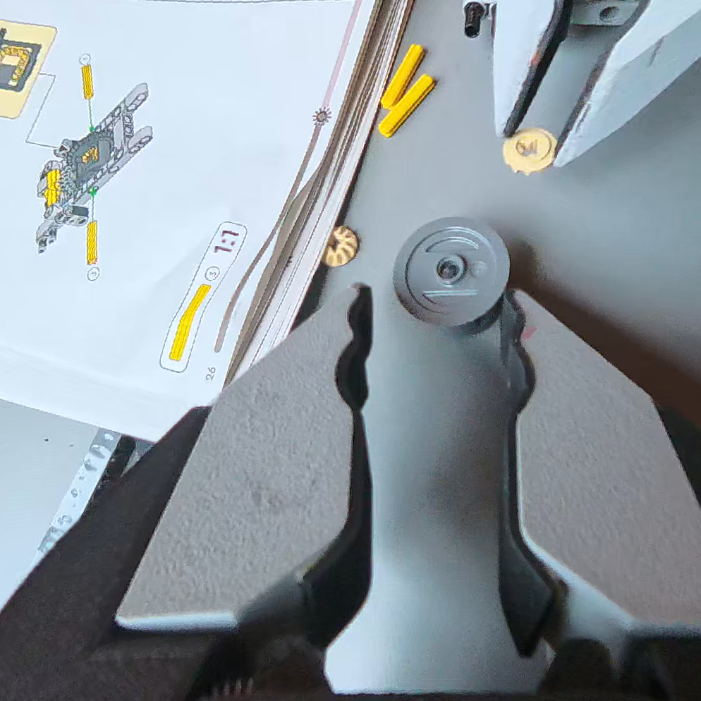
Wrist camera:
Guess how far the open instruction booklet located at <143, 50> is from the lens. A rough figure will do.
Approx. 9 in
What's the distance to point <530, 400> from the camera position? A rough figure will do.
Approx. 4 in
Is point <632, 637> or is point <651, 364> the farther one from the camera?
Point <651, 364>
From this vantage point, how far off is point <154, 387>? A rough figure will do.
Approx. 7 in
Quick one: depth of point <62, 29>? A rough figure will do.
Approx. 9 in
